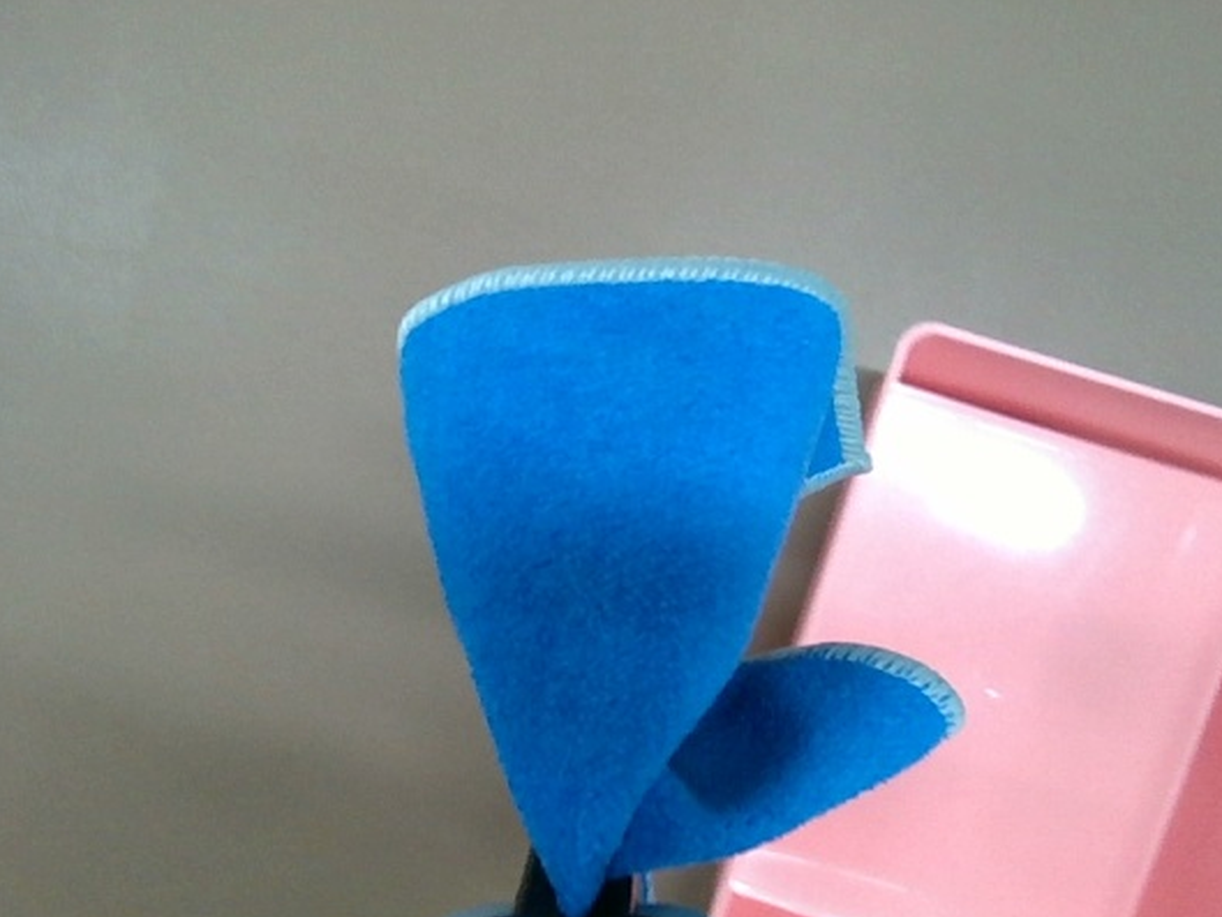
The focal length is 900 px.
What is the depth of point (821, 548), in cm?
48.9
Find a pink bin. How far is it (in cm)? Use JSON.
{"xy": [1137, 571], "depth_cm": 47.7}
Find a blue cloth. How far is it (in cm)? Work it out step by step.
Pixel: (624, 426)
Edges: (586, 264), (759, 841)
Apparent size = √((759 - 586)² + (841 - 264)²) = 602 px
Actual size ≈ 9.4 cm
Distance from the camera = focal length · actual size / apparent size = 900 · 9.4 / 602 = 14.1 cm
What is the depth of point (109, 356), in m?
0.513
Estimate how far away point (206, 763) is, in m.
0.526
